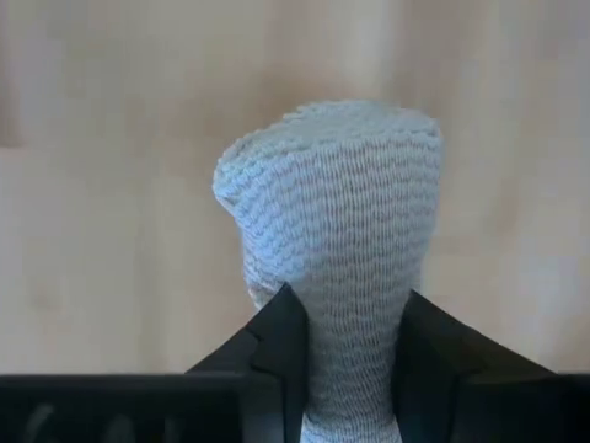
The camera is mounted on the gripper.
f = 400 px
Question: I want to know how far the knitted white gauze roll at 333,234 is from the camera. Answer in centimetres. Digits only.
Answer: 8.5

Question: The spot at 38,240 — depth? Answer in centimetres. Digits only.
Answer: 16.8

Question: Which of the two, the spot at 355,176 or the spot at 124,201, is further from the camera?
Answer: spot at 124,201

